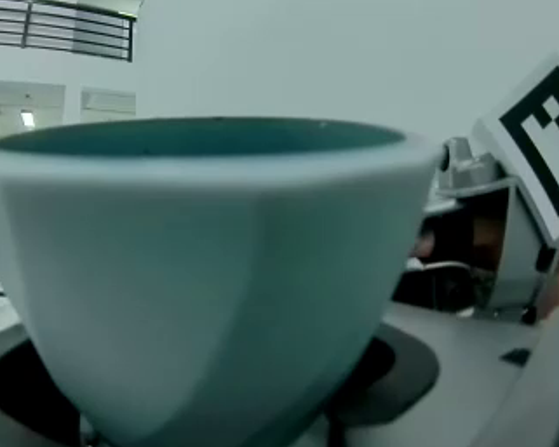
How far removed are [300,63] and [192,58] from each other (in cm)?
120.7

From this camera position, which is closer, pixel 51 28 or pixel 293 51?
pixel 293 51

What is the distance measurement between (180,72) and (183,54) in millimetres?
175

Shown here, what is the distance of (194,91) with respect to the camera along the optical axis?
6.526 feet

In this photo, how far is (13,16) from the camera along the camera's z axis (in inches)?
58.37

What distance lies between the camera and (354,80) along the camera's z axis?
3.881ft

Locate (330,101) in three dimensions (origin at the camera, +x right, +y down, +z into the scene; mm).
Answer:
(283, -602, 1283)

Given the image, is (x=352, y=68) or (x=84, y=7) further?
(x=84, y=7)

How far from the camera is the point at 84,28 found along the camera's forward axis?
2270 millimetres

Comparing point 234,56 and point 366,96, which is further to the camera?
point 234,56

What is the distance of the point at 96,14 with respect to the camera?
2346mm

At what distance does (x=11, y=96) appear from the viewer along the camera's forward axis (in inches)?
89.58

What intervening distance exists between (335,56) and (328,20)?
219 millimetres

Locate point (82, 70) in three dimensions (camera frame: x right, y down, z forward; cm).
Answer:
(-239.8, -188.9, 228.0)

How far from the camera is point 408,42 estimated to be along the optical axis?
98.8cm

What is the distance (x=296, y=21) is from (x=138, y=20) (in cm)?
301.8

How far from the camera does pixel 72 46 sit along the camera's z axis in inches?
87.52
